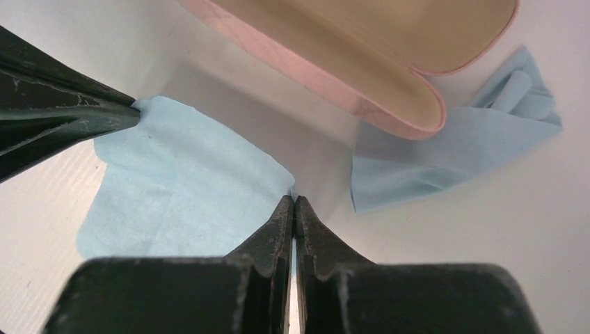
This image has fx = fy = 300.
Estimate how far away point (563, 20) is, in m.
0.174
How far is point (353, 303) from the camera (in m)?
0.031
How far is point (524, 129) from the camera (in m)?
0.168
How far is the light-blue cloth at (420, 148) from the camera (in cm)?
17.7
